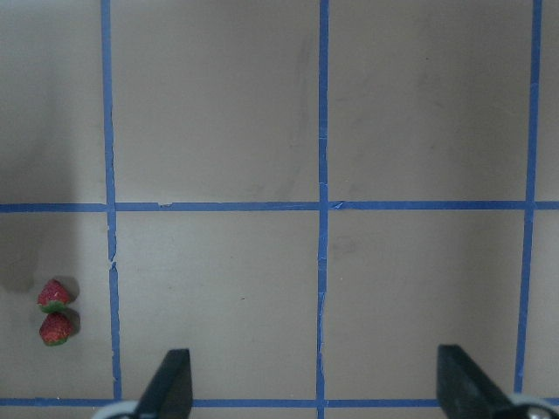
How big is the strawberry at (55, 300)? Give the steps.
Physical size ≈ 3.1 cm
Opposite edges: (43, 289), (63, 308)
Size in pixels = √((63 - 43)² + (308 - 289)²) = 28 px
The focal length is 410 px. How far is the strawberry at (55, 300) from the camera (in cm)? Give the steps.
Depth = focal length × physical size / size in pixels = 410 × 3.1 / 28 = 45.4 cm
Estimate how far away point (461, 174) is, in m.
0.459
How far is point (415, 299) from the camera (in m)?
0.471
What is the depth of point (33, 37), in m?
0.447
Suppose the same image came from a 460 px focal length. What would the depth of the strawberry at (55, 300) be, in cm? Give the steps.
Depth = focal length × physical size / size in pixels = 460 × 3.1 / 28 = 50.9 cm
